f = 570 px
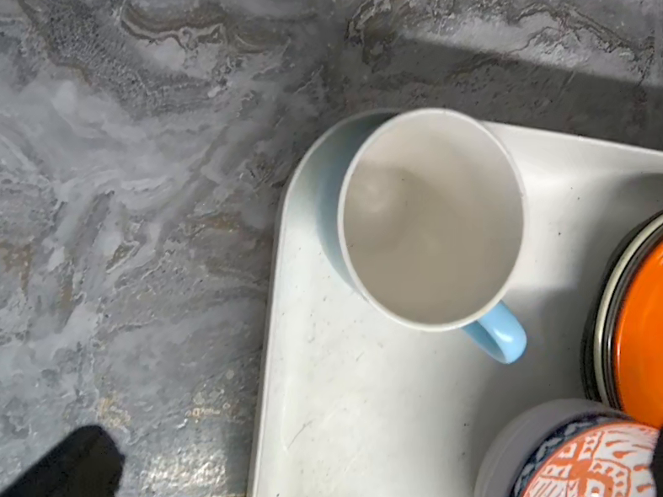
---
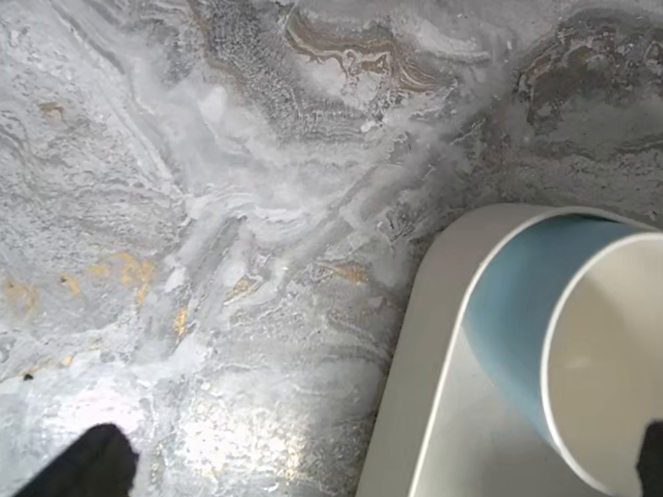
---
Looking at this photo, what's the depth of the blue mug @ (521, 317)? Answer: 19.4 cm
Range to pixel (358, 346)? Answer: 28.7 cm
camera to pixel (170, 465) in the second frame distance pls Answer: 28.2 cm
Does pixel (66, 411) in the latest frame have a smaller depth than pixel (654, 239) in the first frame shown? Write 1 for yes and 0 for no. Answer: 1
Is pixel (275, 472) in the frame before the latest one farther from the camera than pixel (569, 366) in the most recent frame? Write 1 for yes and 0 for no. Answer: 1
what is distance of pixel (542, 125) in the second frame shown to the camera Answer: 28.4 cm
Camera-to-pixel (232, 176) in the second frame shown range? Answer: 26.3 cm
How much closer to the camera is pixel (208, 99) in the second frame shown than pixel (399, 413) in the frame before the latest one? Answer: 8.7 cm
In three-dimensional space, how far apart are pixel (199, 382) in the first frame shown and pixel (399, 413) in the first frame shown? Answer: 11.2 cm
